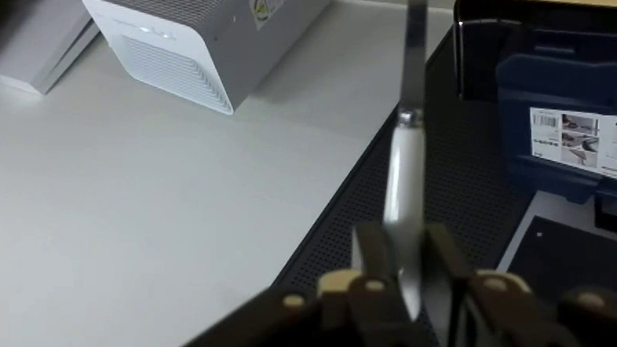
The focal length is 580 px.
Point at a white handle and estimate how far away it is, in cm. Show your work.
Position in the image: (404, 188)
Endpoints: (383, 222), (423, 223)
Size in the image = √((423 − 383)² + (223 − 222)²) = 40 px
Physical size ≈ 1.1 cm
Depth = focal length × physical size ÷ size in the image = 580 × 1.1 ÷ 40 = 15.9 cm
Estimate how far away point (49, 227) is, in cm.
128.7
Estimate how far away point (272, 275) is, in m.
1.015
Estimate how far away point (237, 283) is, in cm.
103.1
